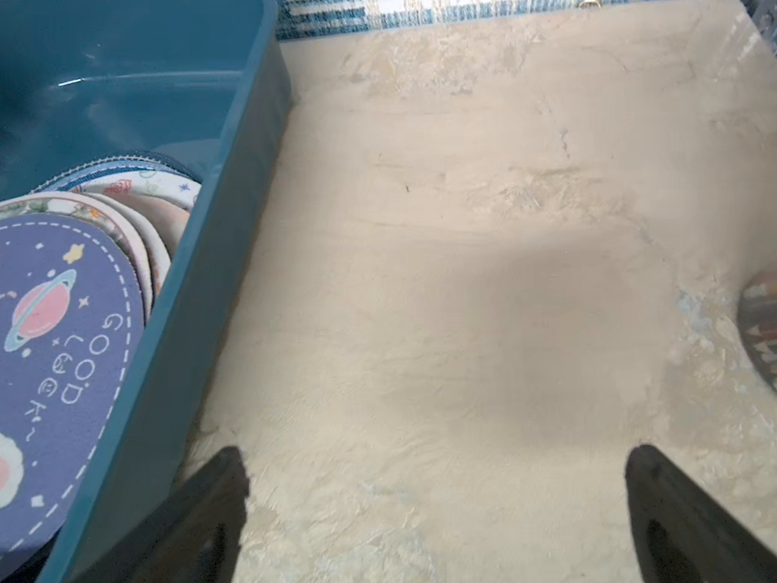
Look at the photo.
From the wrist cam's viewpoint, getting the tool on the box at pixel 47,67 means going up.
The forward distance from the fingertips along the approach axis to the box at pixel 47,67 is 294 millimeters.
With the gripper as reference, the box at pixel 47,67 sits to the left.
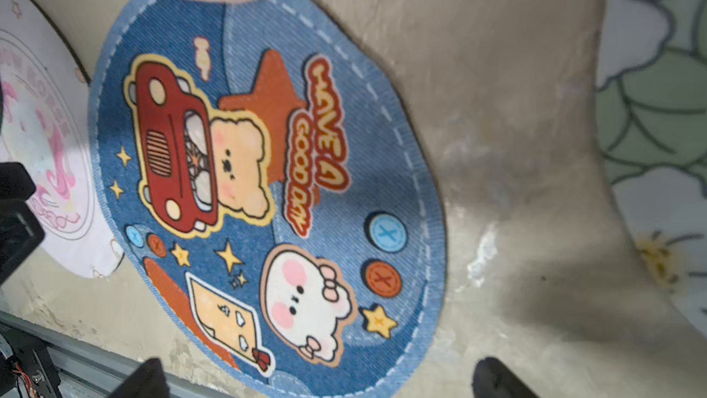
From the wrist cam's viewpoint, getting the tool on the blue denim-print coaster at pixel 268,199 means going up.
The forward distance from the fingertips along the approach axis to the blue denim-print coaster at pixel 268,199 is 63 millimeters.
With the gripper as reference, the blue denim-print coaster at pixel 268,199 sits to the left.
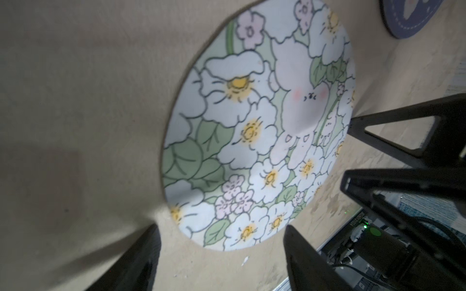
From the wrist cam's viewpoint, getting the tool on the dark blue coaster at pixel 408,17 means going up.
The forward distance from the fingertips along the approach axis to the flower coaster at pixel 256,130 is 32 millimeters.
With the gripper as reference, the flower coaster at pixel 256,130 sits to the right.
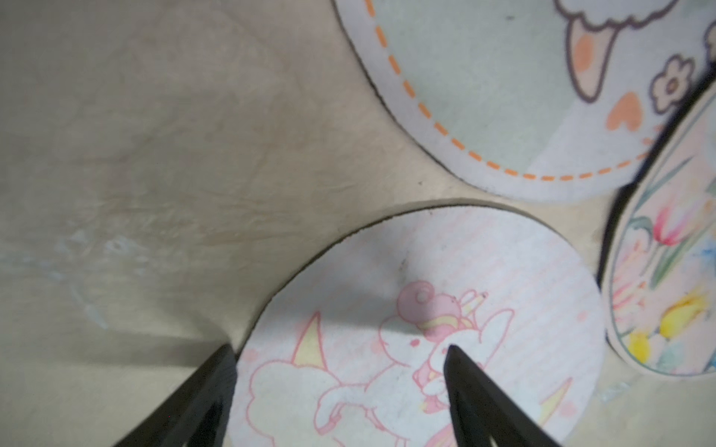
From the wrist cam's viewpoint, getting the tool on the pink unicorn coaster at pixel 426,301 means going up.
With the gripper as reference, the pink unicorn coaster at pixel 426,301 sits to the right.
